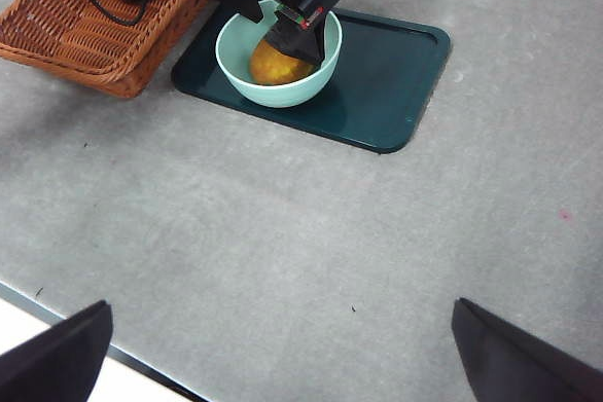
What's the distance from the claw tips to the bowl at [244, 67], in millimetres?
382 mm
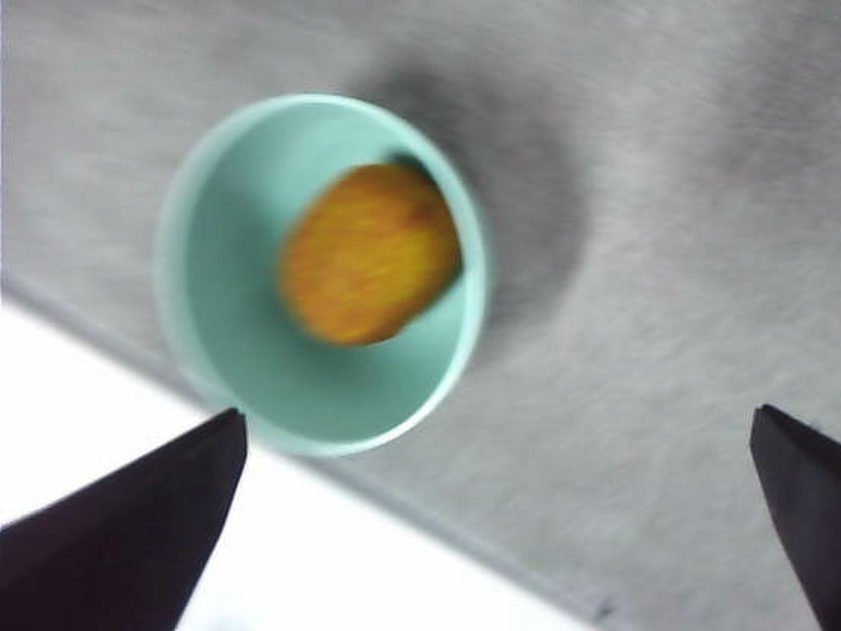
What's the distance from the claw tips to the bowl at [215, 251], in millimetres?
179 mm
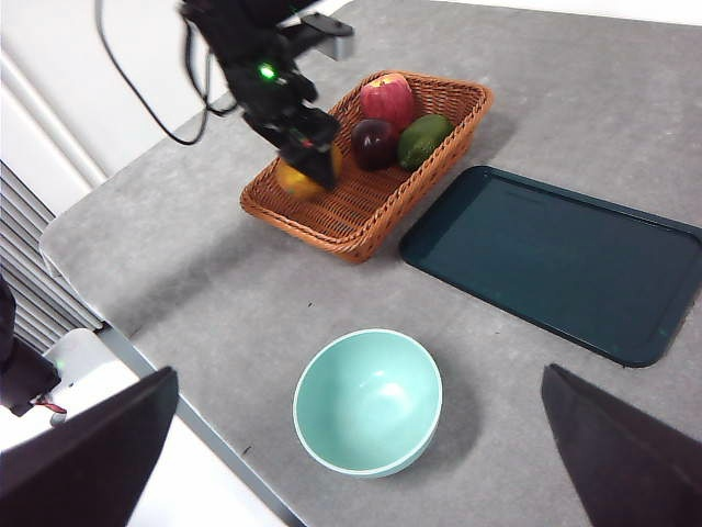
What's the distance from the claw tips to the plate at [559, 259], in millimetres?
409 mm
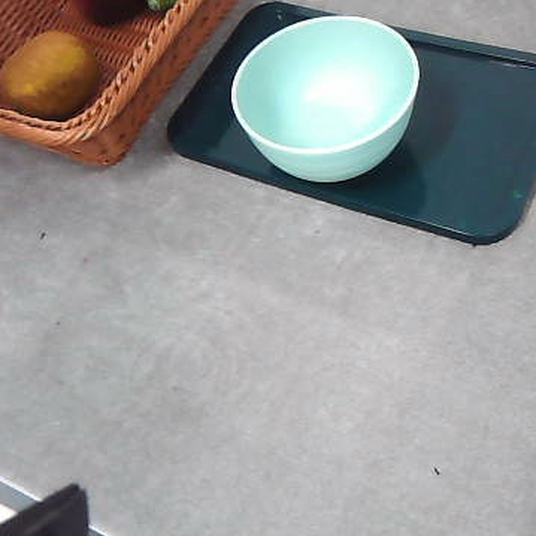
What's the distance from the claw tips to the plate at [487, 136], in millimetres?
393 mm
